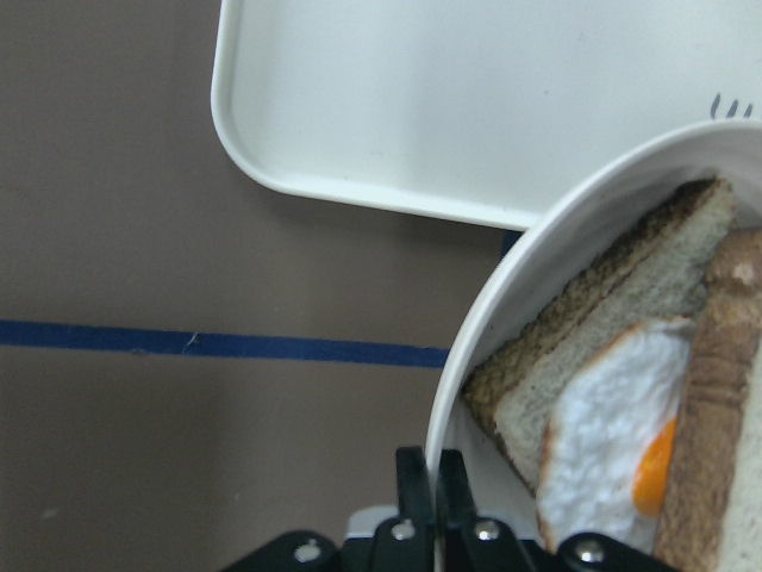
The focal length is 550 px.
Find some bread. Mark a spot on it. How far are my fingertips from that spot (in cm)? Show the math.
Where the fingertips would meet: pixel (426, 486), depth ≈ 16.0 cm
Bread: pixel (649, 273), depth ≈ 17.1 cm
Forward = object depth - fingertip depth = 17.1 - 16.0 = 1.1 cm
Right of the fingertips ≈ 7.0 cm
Down from the fingertips ≈ -6.2 cm
Distance = √(forward² + right² + down²) = √(1.1² + 7.0² + (-6.2)²) = 9.4 cm
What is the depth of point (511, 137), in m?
0.260
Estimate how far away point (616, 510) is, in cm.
17.2
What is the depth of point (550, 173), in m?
0.268
